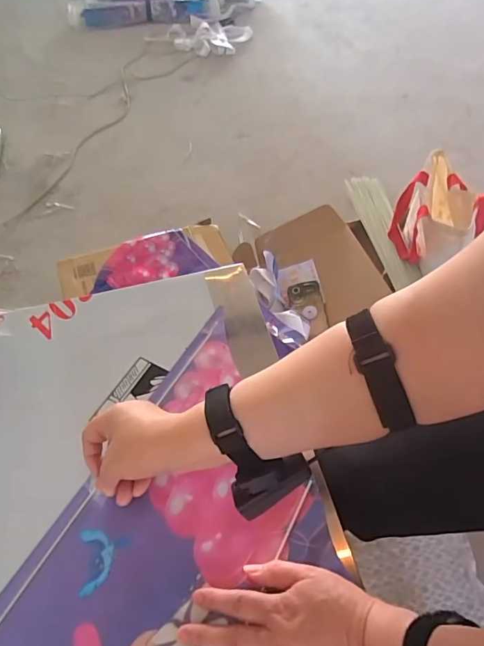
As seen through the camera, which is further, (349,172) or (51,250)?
(349,172)

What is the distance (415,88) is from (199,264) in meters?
1.189

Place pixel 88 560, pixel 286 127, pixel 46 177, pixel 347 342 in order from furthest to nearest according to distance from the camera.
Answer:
1. pixel 286 127
2. pixel 46 177
3. pixel 88 560
4. pixel 347 342

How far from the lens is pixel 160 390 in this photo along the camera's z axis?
20.20 inches

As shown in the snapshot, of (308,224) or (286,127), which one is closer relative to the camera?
(308,224)

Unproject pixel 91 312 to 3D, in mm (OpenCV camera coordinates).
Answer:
(-191, -15, 566)

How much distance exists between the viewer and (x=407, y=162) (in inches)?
55.84

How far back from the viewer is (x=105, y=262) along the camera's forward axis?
3.366 ft

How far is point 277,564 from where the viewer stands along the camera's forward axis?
0.407 metres

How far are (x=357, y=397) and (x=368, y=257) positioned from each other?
898 millimetres

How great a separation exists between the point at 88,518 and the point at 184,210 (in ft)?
3.262

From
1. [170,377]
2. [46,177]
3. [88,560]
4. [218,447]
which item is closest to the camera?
[218,447]

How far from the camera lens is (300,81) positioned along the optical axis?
5.517 feet

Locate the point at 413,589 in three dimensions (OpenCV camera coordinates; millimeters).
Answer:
(290, 451, 782)

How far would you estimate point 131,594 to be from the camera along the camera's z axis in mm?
409

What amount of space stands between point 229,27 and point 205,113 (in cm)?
55.5

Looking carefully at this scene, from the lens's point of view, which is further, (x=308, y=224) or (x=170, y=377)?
(x=308, y=224)

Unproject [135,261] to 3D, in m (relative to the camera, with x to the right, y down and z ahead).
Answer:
(-0.245, -0.143, 1.024)

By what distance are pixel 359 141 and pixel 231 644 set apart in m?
1.505

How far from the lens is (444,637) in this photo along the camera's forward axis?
11.90 inches

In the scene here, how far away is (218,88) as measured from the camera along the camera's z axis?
5.370ft

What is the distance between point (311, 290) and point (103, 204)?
636 mm

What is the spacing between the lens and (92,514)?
44.1 cm
